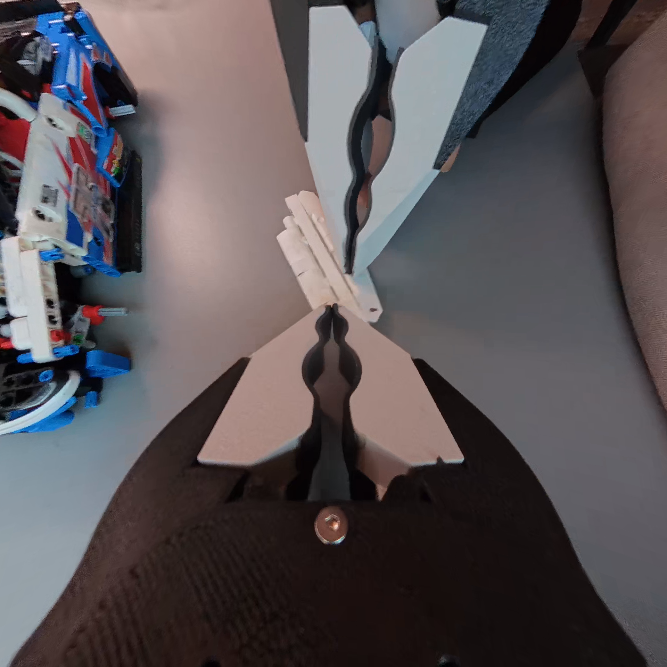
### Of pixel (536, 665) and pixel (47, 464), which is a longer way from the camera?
Pixel (47, 464).

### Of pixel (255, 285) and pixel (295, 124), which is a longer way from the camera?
Pixel (295, 124).

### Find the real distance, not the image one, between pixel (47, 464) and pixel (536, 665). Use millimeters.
About 210 millimetres.

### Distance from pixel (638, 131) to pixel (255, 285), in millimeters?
About 237 millimetres.

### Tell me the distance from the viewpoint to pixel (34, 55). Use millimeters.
About 158 millimetres.

